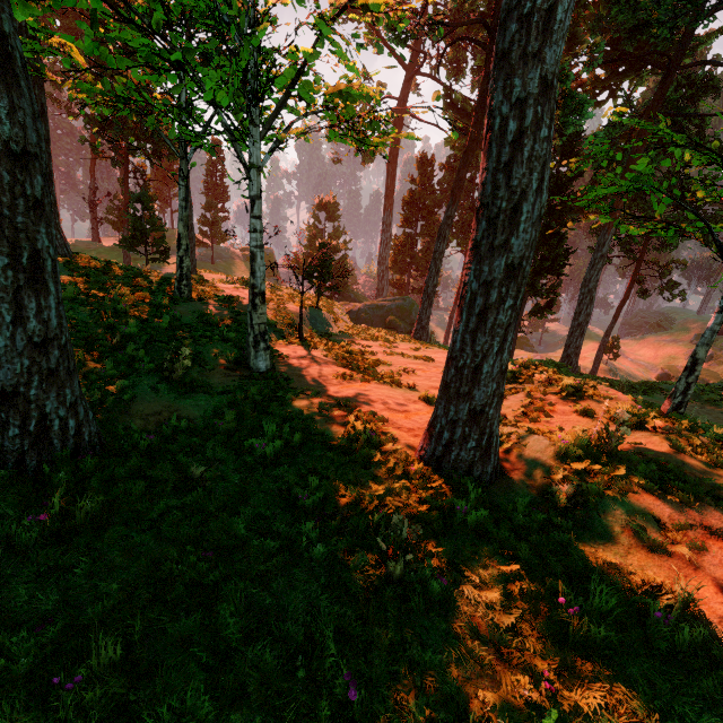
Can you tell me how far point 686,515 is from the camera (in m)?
5.04

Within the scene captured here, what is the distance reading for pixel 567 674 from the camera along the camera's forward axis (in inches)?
128

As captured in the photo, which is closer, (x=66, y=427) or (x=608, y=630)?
(x=608, y=630)

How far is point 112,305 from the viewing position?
34.6ft

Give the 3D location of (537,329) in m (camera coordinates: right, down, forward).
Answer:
(35.56, -6.52, 73.19)

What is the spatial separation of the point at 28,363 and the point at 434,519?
564cm

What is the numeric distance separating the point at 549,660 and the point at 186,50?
11.1m

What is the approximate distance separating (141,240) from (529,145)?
27.3 m

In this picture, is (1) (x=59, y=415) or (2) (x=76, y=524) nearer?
(2) (x=76, y=524)

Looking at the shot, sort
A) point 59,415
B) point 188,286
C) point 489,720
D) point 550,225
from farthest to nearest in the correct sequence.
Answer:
point 550,225
point 188,286
point 59,415
point 489,720

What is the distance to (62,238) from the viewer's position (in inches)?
571

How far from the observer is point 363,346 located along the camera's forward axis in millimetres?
15906

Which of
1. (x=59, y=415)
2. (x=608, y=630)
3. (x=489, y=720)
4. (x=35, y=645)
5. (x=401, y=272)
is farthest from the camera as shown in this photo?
(x=401, y=272)

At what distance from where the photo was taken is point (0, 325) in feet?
14.3

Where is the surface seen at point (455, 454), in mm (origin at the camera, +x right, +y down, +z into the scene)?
(1479, 1461, 5668)

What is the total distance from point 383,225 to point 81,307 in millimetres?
35176

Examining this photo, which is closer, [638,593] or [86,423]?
[638,593]

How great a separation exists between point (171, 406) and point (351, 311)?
25.8 meters

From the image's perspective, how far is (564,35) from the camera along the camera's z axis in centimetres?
429

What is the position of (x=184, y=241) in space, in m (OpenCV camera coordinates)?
(-6.72, -4.57, 13.73)

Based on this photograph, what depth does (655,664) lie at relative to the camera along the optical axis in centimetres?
335

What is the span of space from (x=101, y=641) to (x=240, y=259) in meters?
61.9

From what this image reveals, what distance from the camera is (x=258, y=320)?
9594 mm
